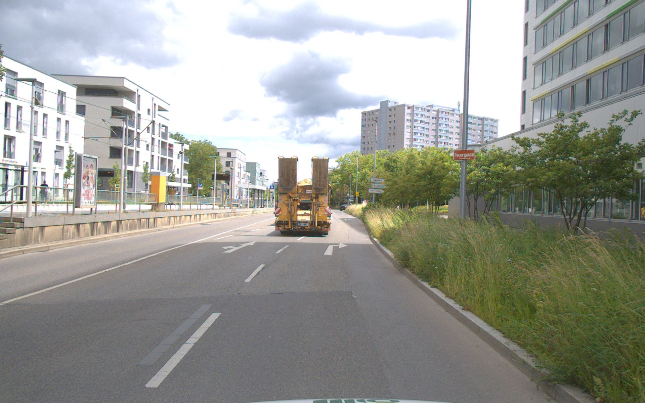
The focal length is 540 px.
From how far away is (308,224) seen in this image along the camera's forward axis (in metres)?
24.5

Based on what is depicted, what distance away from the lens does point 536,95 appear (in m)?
51.8

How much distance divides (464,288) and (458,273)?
1.28ft

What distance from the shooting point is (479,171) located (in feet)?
72.6

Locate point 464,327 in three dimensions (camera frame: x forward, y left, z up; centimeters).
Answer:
(684, -172, -155)

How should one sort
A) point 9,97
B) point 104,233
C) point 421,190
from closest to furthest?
point 104,233
point 421,190
point 9,97

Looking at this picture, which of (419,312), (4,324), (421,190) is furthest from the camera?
(421,190)

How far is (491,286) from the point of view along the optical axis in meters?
8.07

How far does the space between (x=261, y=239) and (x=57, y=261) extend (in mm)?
10074

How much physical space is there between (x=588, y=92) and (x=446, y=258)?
3795cm

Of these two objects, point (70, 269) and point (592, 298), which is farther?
point (70, 269)

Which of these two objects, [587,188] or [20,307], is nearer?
[20,307]

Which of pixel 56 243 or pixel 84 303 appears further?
pixel 56 243

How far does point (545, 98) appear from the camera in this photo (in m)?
49.9

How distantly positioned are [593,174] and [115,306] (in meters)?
11.5

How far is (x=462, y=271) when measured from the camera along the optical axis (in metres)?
8.58

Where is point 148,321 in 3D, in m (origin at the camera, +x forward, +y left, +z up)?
(6.95, 2.29, -1.51)

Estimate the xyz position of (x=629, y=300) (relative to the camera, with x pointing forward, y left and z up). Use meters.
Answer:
(4.54, -2.53, -0.82)

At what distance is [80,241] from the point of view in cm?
1831

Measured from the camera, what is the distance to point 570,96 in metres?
44.6

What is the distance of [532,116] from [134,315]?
169ft

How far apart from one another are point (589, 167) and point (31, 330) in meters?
12.6

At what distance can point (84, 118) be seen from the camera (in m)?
67.7
